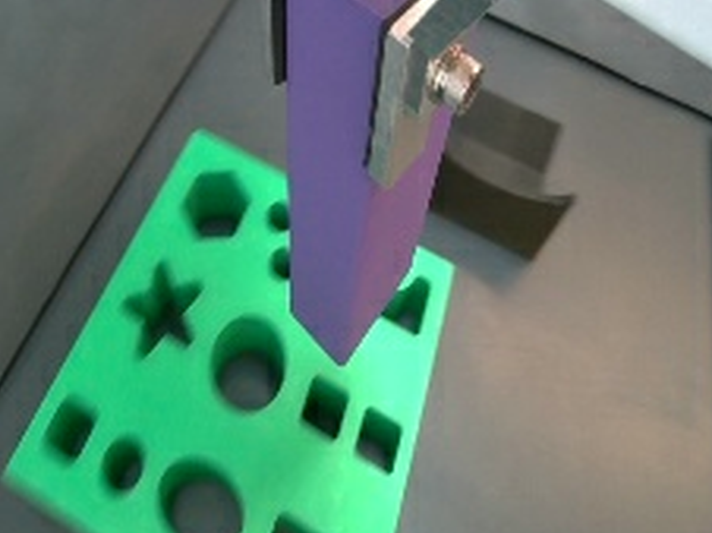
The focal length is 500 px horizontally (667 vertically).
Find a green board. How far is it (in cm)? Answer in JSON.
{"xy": [193, 430], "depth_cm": 31.9}
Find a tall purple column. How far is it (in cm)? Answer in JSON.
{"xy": [357, 238], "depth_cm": 17.4}
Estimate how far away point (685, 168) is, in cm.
51.3
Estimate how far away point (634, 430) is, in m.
0.392
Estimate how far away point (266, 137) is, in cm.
48.8
